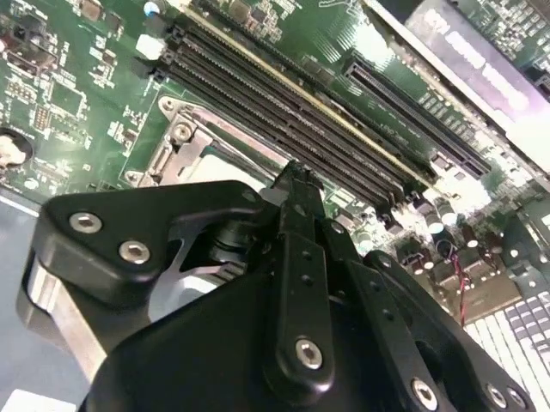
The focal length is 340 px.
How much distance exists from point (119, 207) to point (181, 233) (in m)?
0.017

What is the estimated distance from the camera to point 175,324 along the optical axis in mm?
64

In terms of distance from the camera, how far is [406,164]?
17.4 centimetres

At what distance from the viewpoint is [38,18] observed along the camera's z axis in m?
0.149

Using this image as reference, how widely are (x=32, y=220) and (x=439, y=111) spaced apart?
247 millimetres

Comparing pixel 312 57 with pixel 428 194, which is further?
pixel 428 194

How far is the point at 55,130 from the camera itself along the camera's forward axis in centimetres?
18.6

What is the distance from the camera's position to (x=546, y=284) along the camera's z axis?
18.0cm

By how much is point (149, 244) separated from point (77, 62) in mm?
132

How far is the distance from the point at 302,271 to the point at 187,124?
11.4cm

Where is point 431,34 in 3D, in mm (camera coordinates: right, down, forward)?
(36, -38, 76)

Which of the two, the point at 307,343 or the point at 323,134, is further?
the point at 323,134

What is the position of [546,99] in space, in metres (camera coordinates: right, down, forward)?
(0.068, -0.026, 0.084)

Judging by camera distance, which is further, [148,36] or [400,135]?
[400,135]

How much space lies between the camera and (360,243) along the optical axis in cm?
21.0

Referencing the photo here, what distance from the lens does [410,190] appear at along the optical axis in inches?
6.93

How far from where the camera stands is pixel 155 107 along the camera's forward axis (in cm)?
17.1

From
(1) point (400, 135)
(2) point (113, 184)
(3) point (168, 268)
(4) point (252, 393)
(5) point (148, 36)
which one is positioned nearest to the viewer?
(4) point (252, 393)

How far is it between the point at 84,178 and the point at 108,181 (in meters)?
0.015

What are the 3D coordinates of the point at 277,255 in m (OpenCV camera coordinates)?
(0.001, 0.014, 0.094)

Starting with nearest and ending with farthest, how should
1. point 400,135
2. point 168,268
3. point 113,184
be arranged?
point 168,268 < point 400,135 < point 113,184

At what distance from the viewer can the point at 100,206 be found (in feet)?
0.250

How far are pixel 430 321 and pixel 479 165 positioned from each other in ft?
0.336
